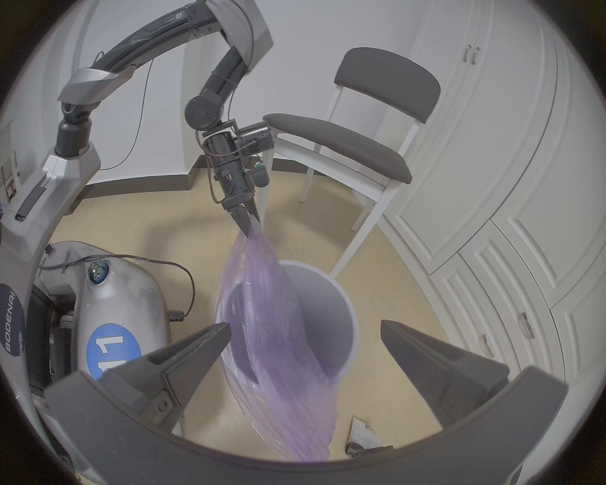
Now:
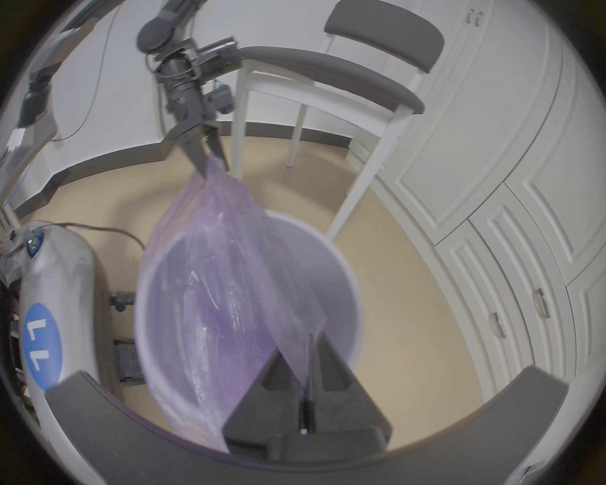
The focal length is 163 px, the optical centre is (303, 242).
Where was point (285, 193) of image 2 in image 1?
[299, 228]
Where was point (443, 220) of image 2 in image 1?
[437, 253]
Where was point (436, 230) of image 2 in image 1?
[430, 261]
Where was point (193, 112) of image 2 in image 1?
[238, 187]
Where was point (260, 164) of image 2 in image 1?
[277, 200]
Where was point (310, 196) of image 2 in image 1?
[320, 231]
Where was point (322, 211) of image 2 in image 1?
[330, 245]
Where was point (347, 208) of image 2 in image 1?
[350, 250]
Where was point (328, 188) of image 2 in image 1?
[336, 223]
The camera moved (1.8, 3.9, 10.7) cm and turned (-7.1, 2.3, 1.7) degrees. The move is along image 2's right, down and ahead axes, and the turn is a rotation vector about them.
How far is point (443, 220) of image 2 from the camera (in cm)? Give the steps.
Match in image 1: (437, 253)
Lens distortion: too large to triangulate
Depth ≈ 51.9 cm
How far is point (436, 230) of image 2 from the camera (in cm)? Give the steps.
Match in image 1: (430, 261)
Lens distortion: too large to triangulate
Depth ≈ 55.3 cm
